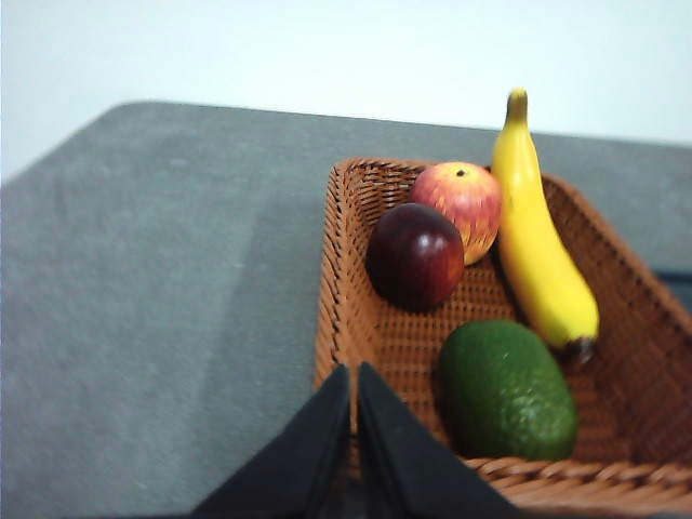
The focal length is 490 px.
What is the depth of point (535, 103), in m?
0.707
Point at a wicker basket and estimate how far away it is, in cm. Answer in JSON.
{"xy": [603, 469], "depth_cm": 17.6}
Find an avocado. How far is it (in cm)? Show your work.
Pixel: (508, 404)
Endpoints: (440, 389), (568, 389)
Size in the image = 568 - 440 = 128 px
True size: about 5.7 cm
Distance from the camera = focal length * true size / size in the image = 490 * 5.7 / 128 = 21.8 cm
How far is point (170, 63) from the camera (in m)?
0.643
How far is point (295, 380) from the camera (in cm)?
27.4
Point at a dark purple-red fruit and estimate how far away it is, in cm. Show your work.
Pixel: (414, 258)
Endpoints: (394, 304), (436, 210)
Size in the image = sqrt((436 - 394)^2 + (304 - 210)^2) = 103 px
True size: about 6.5 cm
Distance from the camera = focal length * true size / size in the image = 490 * 6.5 / 103 = 30.9 cm
